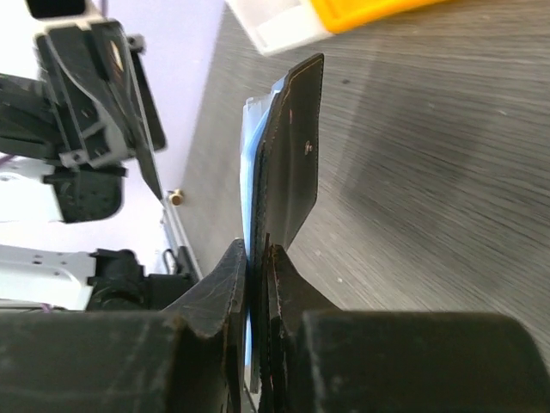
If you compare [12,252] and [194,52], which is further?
[194,52]

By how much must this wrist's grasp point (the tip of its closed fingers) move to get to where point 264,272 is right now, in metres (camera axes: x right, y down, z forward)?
(0.004, 0.002, -0.039)

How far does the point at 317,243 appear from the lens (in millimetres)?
299

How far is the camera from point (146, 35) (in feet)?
2.149

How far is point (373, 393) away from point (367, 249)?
22.6 centimetres

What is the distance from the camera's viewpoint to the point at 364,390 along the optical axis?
3.1 centimetres

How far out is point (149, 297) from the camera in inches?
19.82

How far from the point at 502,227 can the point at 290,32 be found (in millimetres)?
224

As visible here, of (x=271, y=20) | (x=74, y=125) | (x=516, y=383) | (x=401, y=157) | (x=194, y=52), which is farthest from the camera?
(x=194, y=52)

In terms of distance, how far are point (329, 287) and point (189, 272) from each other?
0.340 m

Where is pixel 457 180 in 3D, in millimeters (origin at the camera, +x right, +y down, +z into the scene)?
(96, -14, 196)

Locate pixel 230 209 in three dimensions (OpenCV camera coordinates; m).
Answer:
(-0.057, 0.004, 0.474)

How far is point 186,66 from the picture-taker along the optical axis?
70.0cm

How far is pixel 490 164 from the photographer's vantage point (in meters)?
0.182

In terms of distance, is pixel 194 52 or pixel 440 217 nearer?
pixel 440 217

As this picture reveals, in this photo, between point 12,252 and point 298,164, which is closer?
point 298,164

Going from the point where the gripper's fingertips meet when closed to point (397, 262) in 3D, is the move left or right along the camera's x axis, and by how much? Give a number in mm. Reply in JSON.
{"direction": "right", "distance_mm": 80}

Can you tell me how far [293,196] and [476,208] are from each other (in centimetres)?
9.4

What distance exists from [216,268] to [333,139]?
21.4cm

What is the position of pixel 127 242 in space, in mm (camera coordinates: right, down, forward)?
(-330, 80, 820)

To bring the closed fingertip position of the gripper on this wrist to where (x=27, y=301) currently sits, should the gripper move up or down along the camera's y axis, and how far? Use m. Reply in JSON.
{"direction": "down", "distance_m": 0.099}

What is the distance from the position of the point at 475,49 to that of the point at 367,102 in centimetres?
8.1

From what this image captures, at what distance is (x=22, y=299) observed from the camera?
0.439 metres

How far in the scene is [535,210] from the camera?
0.531ft

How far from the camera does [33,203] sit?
0.372 m

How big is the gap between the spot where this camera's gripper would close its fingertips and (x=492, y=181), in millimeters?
119

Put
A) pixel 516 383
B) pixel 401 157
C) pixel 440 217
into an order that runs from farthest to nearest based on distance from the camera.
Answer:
pixel 401 157, pixel 440 217, pixel 516 383
